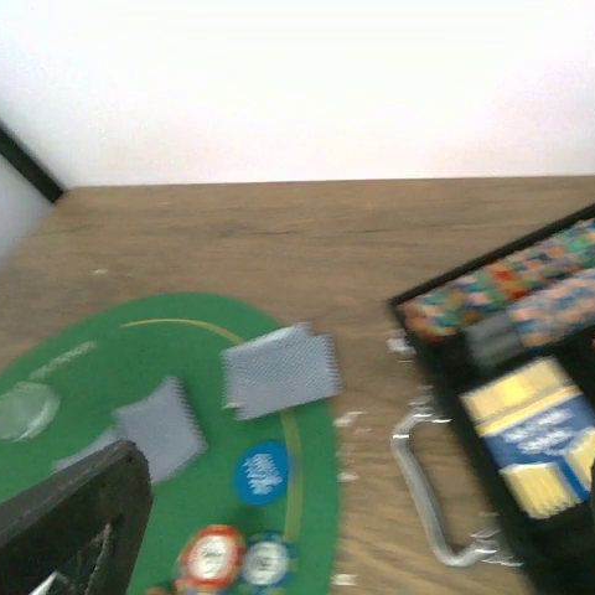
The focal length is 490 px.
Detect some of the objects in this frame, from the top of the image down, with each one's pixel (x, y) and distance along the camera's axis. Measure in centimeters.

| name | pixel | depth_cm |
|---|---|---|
| poker chip | [262, 476] | 36.7 |
| poker chip | [212, 558] | 31.6 |
| poker chip | [270, 562] | 32.8 |

